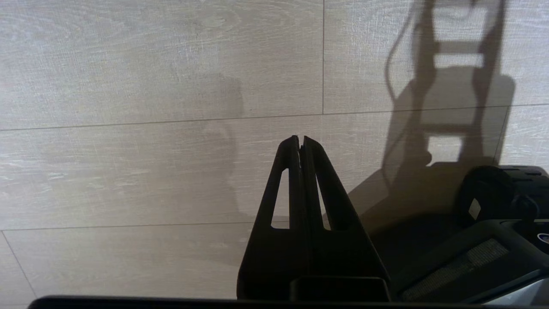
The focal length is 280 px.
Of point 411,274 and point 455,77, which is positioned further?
point 455,77

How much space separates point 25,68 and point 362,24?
500mm

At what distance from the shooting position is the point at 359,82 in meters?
0.414

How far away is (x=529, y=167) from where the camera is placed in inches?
18.18

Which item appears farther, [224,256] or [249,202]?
[224,256]

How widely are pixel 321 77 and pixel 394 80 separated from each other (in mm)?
108

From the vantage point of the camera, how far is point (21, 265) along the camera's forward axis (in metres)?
0.571

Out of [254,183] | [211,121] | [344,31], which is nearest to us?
[344,31]

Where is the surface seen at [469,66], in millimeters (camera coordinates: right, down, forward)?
(282, -132, 402)

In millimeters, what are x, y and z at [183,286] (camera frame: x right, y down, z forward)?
(-193, 273, 583)

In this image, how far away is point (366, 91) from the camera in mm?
419

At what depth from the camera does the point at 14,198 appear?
0.507 meters

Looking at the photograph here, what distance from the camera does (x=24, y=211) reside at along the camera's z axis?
518 mm

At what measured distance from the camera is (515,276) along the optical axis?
246 millimetres

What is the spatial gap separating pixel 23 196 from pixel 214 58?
0.444 meters

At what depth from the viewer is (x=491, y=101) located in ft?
1.382

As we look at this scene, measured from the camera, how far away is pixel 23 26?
0.393 metres

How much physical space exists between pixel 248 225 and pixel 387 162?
271 mm

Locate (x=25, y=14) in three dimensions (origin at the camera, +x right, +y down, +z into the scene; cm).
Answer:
(-34.9, -19.9, 38.7)

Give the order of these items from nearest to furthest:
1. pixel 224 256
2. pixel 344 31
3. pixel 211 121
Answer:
1. pixel 344 31
2. pixel 211 121
3. pixel 224 256

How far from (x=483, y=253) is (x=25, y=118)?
660 millimetres

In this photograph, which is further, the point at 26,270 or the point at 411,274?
the point at 26,270

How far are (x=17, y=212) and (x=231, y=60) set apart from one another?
0.502 meters
